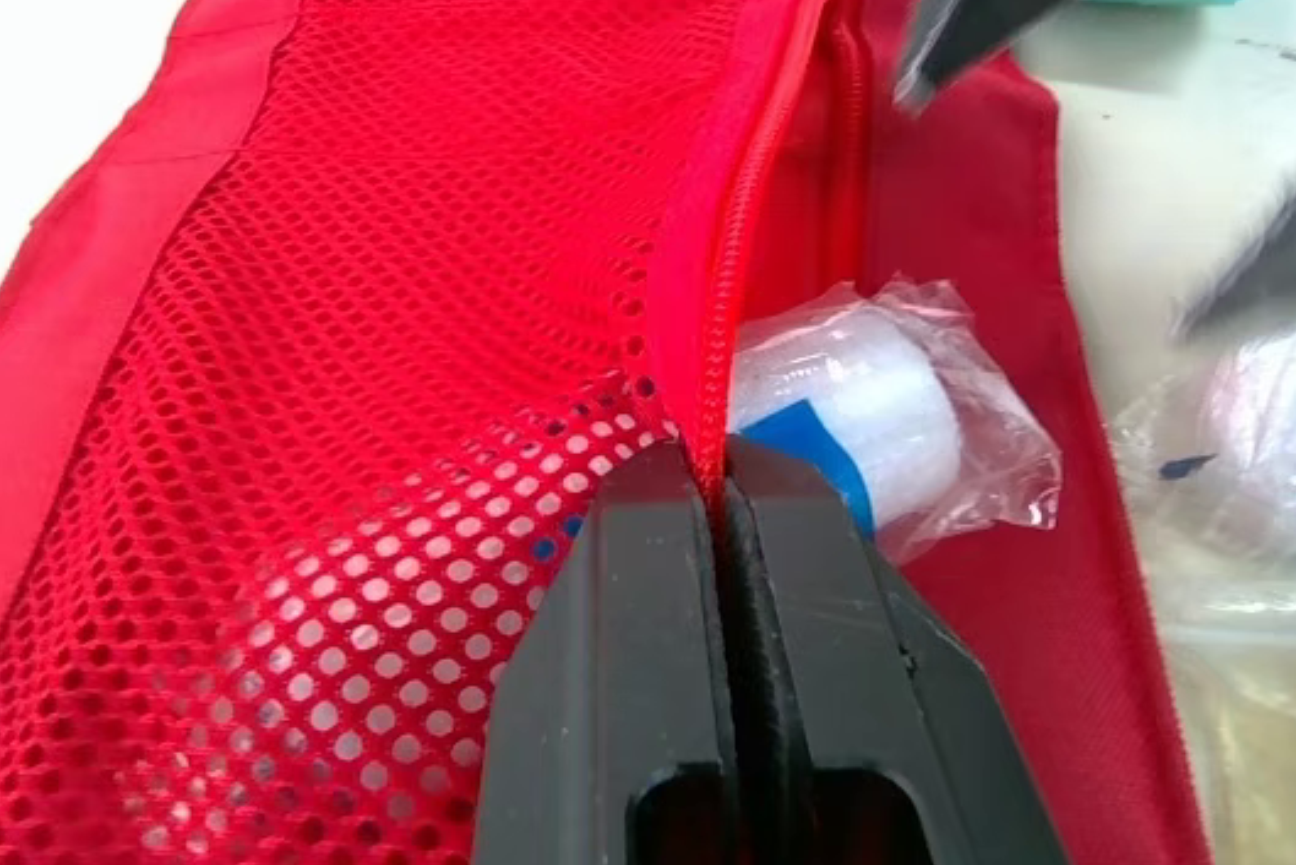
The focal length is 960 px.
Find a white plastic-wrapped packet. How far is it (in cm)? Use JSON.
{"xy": [878, 388], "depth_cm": 11.8}
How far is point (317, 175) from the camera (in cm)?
15.2
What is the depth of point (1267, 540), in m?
0.13
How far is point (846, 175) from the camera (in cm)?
16.5
